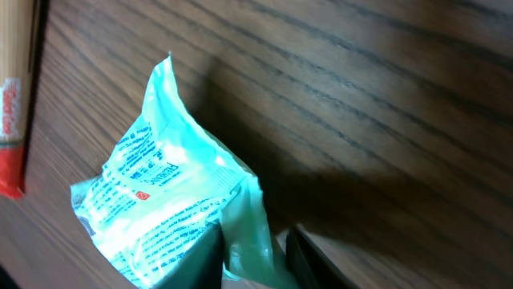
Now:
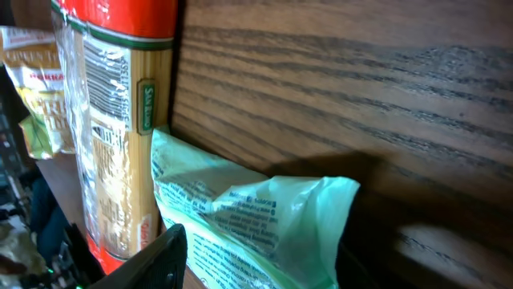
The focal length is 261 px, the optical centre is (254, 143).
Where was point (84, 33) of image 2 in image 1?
out of view
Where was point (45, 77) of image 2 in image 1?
out of view
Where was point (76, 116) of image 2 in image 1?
out of view
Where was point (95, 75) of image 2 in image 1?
out of view
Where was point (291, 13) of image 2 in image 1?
out of view
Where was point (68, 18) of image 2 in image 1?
out of view
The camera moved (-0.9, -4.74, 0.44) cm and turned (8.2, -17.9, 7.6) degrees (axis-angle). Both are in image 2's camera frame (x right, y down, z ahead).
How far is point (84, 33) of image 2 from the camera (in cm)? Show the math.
In image 1: out of view, so can't triangulate
Depth by eye ≈ 11.5 cm
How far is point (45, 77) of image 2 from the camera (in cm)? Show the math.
In image 1: out of view, so can't triangulate
Depth by eye ≈ 18.5 cm
